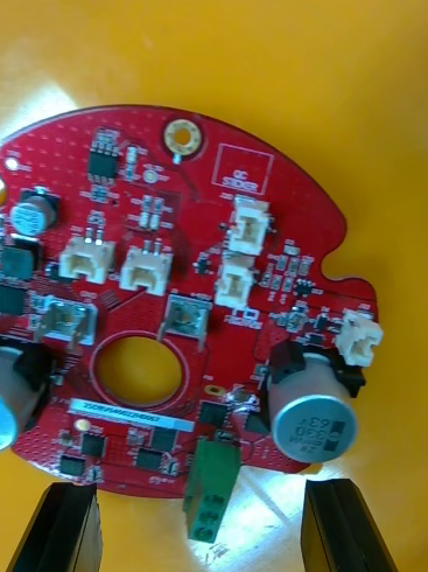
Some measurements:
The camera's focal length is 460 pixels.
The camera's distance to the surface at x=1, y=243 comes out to 8.8 cm.
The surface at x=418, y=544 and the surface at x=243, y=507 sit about 4.8 cm from each other.
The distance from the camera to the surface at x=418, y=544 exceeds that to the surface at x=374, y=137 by 2.7 cm.
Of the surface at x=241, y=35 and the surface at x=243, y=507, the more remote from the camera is the surface at x=243, y=507.
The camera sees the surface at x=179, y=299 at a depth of 9.1 cm.
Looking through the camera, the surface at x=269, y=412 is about 8.9 cm away.
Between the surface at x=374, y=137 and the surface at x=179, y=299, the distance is 5.2 cm.
